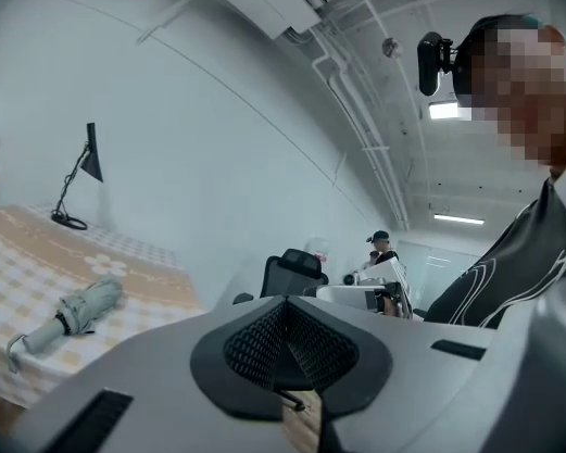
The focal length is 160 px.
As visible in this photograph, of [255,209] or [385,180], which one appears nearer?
[255,209]

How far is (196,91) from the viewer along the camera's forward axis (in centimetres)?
94.6

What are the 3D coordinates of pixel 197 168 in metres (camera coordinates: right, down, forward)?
(-0.643, -0.422, 1.097)

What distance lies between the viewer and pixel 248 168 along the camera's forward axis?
4.473 ft

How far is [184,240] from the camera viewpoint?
1118 mm

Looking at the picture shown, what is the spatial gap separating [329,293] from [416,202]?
4.97 metres

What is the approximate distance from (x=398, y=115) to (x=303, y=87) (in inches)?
70.87

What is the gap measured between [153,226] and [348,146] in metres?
2.66

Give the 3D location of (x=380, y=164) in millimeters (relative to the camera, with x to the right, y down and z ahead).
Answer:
(1501, -933, 2174)

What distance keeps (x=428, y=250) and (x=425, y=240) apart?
0.28 metres

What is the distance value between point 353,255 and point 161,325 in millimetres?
3006

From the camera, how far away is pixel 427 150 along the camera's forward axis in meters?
2.28

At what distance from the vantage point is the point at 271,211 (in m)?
1.59

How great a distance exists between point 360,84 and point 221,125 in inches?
67.15

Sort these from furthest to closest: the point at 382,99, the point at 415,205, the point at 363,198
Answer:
the point at 415,205 → the point at 363,198 → the point at 382,99

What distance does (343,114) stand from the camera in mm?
2132

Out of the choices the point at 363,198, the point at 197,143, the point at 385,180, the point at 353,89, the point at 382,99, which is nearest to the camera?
the point at 197,143

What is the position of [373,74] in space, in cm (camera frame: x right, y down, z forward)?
(125.3, -208.6, 154.3)

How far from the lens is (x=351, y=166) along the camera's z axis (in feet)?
7.92

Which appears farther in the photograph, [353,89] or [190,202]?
[353,89]

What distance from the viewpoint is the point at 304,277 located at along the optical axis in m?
1.24

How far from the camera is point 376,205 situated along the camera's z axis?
3274 mm

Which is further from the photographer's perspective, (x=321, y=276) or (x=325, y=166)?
(x=325, y=166)
